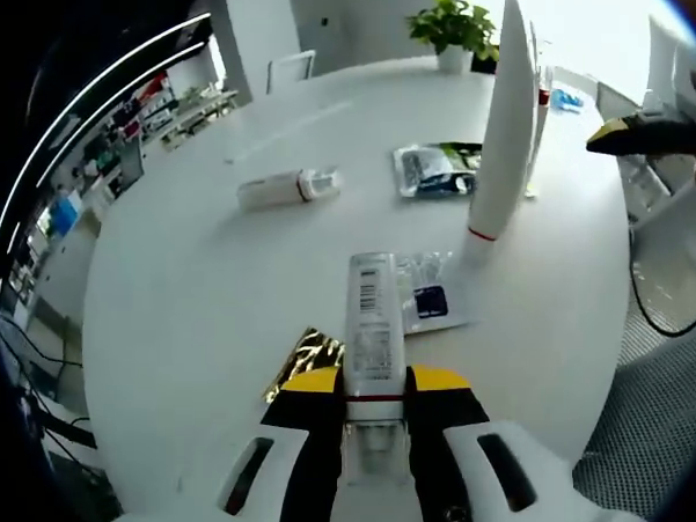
Q1. depth check: point [532, 217] beyond point [185, 132]?
A1. no

Q2. please estimate depth for the white table at [180, 314]
I need it in m. Answer in a sentence.
A2. Its depth is about 0.199m.

Q3. Quick check: how far is the white table at [180, 314] from point [361, 198]? I need it in m. Tell me briefly.
A3. Looks like 0.220m.

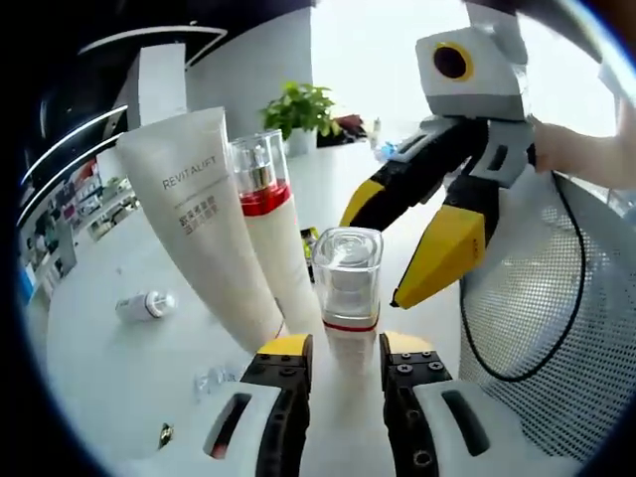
Q4. depth check: the tall white tube at [204, 219] beyond the potted plant at [298, 110]?
A4. no

Q5. please estimate depth for the white pump bottle at [266, 209]
I need it in m. Answer in a sentence.
A5. Its depth is about 0.121m.

Q6. Quick check: how far is point [470, 322] from the tall white tube at [204, 219]? I need it in m. Tell me briefly.
A6. Looks like 0.228m.

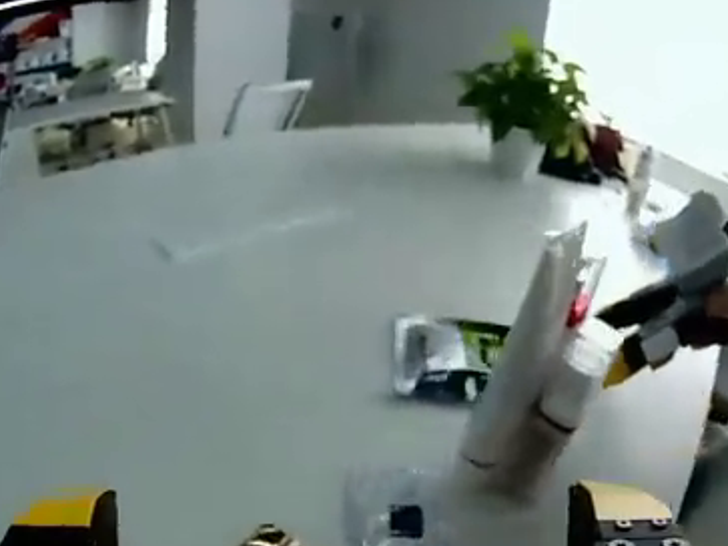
Q7. depth check: point [690, 233] beyond the potted plant at [538, 101]?
A7. no

Q8. please estimate depth for the tall white tube at [518, 356]
I need it in m. Answer in a sentence.
A8. Its depth is about 0.197m.

Q9. Quick check: how far is the potted plant at [538, 101] from the white table at [145, 320]? I need it in m. Tell me briefly.
A9. Looks like 0.953m.

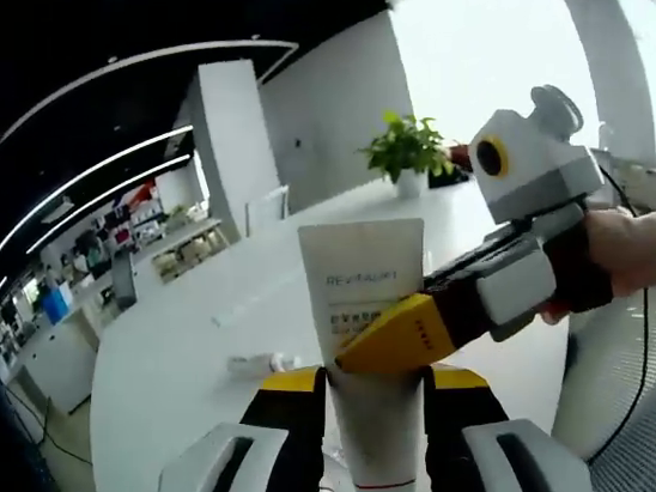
Q10. depth check: the white tube at [364, 323] beyond the potted green plant at [406, 149]?
A10. no

Q11. please estimate depth for the counter at [172, 358]
I need it in m. Answer in a sentence.
A11. Its depth is about 0.418m.

Q12. Quick check: how far is the potted green plant at [406, 149] from point [496, 152]? I need it in m. Tell me briefly.
A12. Looks like 0.871m.

